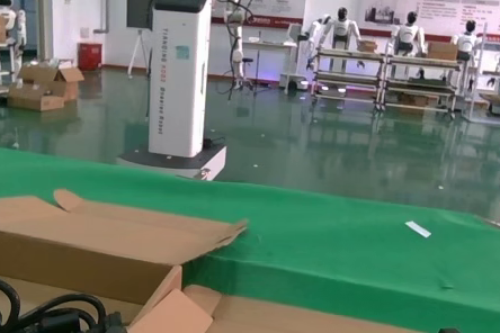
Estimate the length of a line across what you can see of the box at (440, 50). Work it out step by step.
Real size ≈ 33.9 cm
Edges: (428, 49), (456, 52)
Size in the image = √((456 - 428)² + (52 - 49)²) = 28 px
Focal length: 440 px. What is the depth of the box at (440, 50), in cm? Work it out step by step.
Depth = focal length × real size / size in the image = 440 × 33.9 / 28 = 532.7 cm
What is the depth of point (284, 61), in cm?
622.8
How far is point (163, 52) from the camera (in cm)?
248.9
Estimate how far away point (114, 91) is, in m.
5.672
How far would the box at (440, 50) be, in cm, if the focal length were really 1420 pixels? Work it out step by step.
Depth = focal length × real size / size in the image = 1420 × 33.9 / 28 = 1719.2 cm
